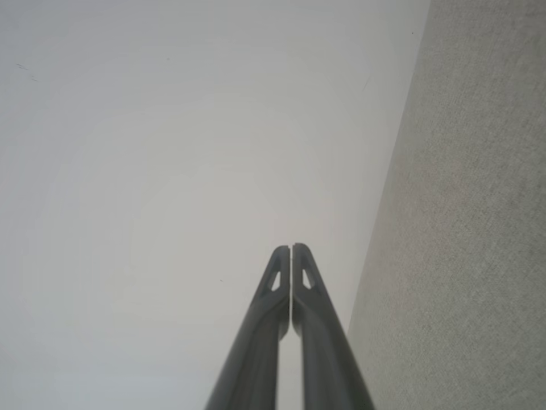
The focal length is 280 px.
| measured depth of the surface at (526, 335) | 6in |
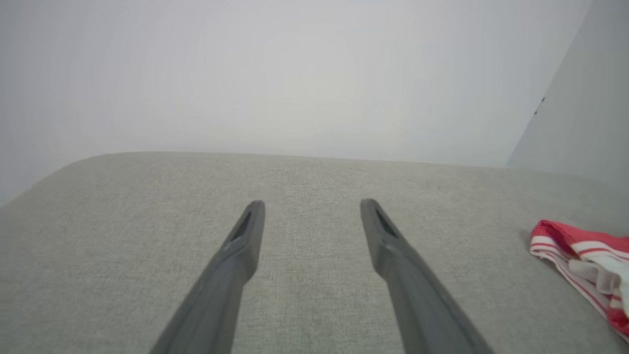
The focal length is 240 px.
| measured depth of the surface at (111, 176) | 14in |
